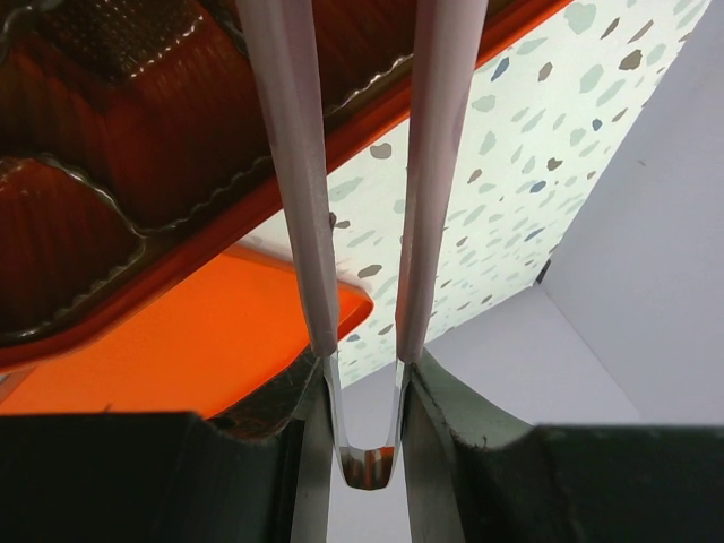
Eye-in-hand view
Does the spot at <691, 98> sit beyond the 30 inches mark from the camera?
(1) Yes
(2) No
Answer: 2
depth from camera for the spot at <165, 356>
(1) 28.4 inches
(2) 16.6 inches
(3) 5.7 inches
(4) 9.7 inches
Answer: 4
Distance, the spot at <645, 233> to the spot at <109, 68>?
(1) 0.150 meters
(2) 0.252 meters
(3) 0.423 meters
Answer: 3
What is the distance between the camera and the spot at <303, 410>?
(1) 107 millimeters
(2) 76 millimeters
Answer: 2
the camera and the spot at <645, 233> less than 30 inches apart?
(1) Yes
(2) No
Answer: 1
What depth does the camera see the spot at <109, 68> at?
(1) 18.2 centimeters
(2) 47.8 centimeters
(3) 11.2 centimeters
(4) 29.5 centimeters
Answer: 3
